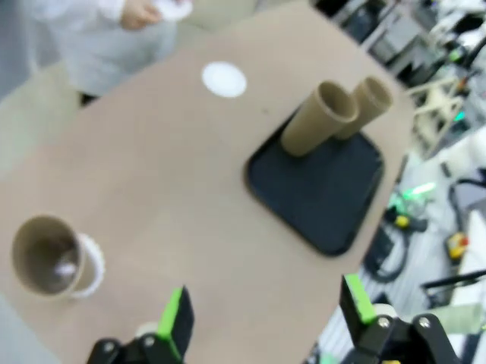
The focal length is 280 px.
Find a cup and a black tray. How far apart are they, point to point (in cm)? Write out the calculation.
Cup: pixel (304, 134), depth ≈ 49.3 cm
Black tray: pixel (321, 192), depth ≈ 54.9 cm
Difference in the image plane ≈ 11.7 cm
Depth difference = 54.9 - 49.3 = 5.6 cm
Total distance = sqrt(difference in the image plane^2 + depth difference^2) = sqrt(11.7^2 + 5.6^2) = 13.0 cm
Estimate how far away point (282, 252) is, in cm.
47.7
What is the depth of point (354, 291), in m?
0.109
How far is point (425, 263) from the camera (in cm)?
79.0
